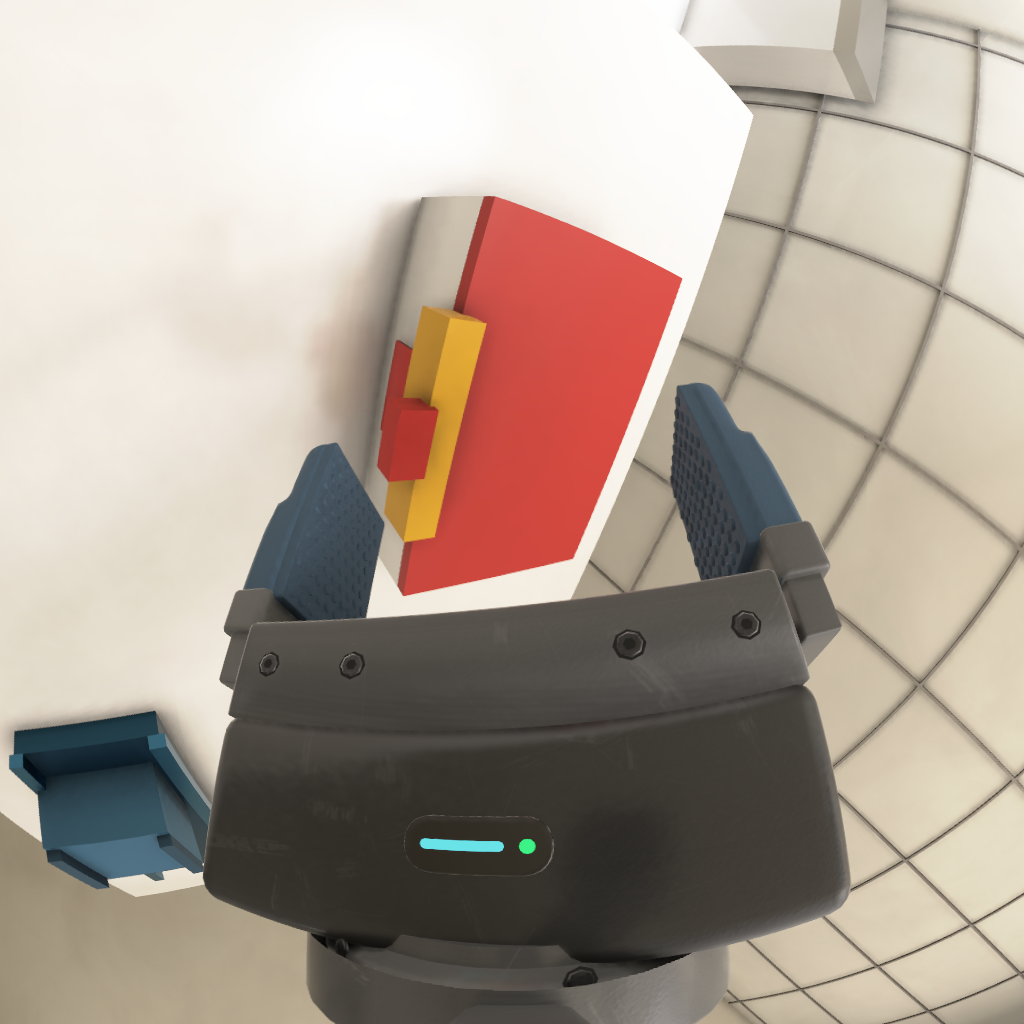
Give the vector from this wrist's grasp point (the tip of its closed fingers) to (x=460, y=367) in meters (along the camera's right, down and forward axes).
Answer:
(-0.019, -0.040, 0.035)

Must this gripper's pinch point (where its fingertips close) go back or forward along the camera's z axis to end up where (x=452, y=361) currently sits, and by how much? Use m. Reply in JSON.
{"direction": "forward", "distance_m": 0.032}

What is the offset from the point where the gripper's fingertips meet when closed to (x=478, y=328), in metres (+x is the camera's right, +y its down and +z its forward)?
(-0.012, -0.054, 0.030)

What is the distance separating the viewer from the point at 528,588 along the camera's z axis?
449 millimetres

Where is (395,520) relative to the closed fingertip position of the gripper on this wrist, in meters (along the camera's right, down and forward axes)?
(-0.054, 0.019, 0.074)

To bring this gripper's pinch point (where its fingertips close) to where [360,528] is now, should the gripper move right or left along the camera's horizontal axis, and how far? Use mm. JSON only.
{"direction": "left", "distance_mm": 45}

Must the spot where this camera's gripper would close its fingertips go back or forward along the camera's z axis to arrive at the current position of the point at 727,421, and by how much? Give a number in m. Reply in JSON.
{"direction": "back", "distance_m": 0.034}

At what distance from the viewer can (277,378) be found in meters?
0.20

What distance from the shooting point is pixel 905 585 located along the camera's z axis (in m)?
0.56

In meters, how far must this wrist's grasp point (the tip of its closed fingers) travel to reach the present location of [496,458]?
0.09

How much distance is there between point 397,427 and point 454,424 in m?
0.03

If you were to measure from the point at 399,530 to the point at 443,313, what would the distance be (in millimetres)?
98

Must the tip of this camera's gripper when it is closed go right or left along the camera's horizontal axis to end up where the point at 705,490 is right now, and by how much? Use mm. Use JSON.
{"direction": "right", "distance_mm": 45}

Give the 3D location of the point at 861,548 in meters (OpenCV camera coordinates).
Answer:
(0.616, 0.064, 0.630)

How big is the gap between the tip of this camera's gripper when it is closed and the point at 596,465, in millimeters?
151

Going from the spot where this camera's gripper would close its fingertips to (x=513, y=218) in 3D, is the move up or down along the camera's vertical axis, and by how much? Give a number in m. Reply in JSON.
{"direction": "up", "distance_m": 0.101}

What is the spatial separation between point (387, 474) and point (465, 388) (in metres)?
0.05

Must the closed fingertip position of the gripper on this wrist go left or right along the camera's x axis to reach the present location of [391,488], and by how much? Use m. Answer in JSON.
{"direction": "left", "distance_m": 0.056}

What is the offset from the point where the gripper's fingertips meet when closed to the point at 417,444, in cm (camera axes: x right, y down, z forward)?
(-3.6, -1.1, 3.9)

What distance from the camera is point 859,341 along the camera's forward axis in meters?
0.58
